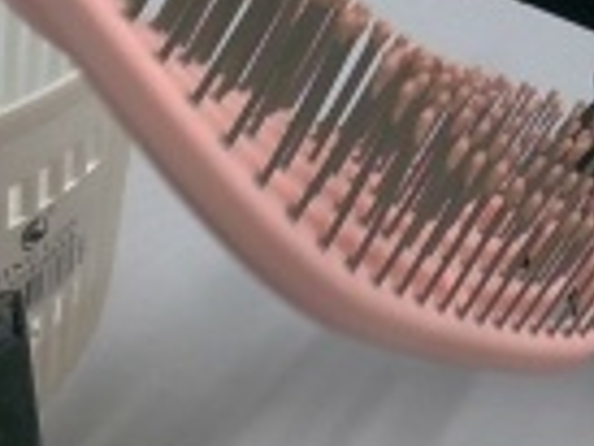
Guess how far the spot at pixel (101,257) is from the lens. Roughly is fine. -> I'd estimate 0.24 metres.
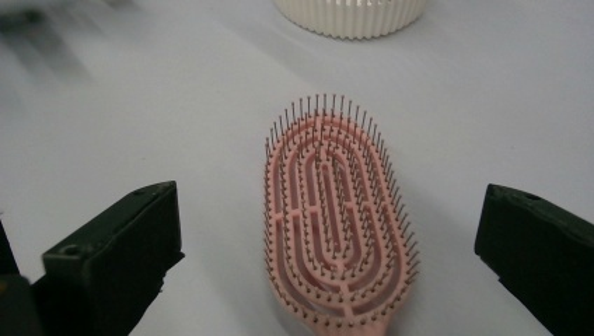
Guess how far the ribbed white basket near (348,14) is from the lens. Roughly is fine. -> I'd estimate 0.23 metres.
